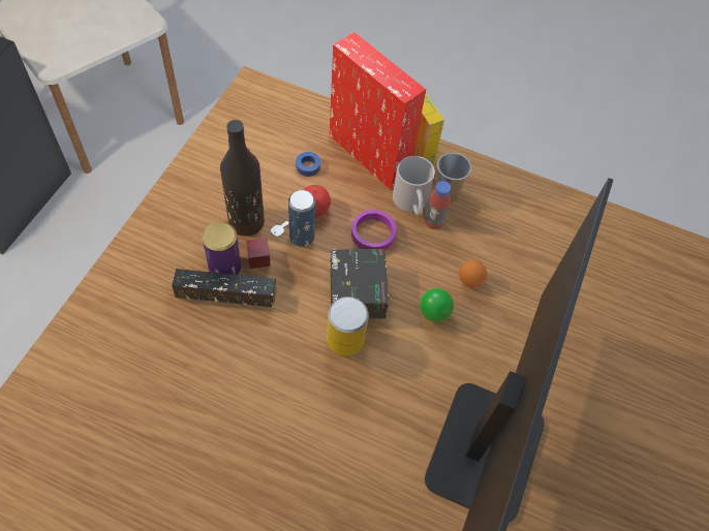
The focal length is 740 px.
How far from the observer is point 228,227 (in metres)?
1.408

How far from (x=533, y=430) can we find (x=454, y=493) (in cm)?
45.6

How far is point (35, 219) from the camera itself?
8.118 feet

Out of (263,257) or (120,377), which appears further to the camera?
(263,257)

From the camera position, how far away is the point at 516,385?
110.5 cm

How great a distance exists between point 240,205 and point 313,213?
145 millimetres

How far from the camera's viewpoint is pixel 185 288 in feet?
4.678

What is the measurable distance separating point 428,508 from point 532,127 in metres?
1.890

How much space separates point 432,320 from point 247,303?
1.200ft

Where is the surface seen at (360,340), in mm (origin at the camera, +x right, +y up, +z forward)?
(11, -140, 1375)

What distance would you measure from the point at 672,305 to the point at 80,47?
6.045ft

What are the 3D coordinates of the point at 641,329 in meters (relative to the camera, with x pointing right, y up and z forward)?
(0.577, -0.128, 1.485)

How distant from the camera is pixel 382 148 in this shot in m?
1.549

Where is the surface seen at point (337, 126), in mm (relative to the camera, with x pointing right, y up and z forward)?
(-38, 312, 1645)

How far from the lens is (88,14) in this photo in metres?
2.340

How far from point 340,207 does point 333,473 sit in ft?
1.889

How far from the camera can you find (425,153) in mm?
1598

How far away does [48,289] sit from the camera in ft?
7.682

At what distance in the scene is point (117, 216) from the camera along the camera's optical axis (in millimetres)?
2499
